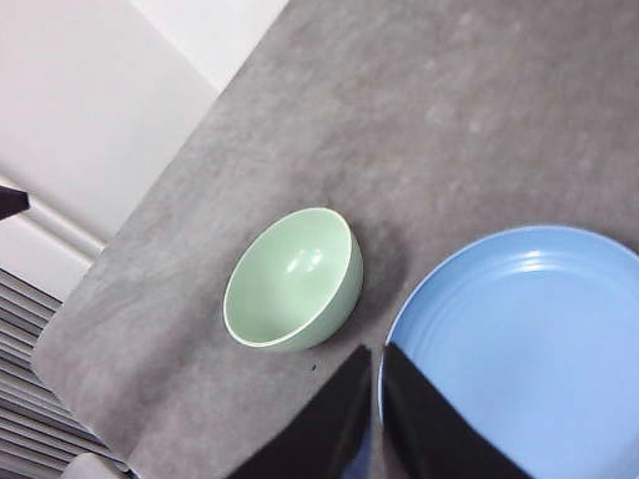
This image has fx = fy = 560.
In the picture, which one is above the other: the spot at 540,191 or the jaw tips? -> The spot at 540,191.
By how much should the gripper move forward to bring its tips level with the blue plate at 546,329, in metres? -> 0.23 m.
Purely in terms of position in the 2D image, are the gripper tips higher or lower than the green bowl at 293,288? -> Lower.
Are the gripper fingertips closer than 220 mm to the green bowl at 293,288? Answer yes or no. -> No.
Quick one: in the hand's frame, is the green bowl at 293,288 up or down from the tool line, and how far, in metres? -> 0.18 m down.
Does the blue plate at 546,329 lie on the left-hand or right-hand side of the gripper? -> Right.
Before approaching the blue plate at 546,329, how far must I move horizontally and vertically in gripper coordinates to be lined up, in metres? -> 0.12 m right, 0.13 m down.
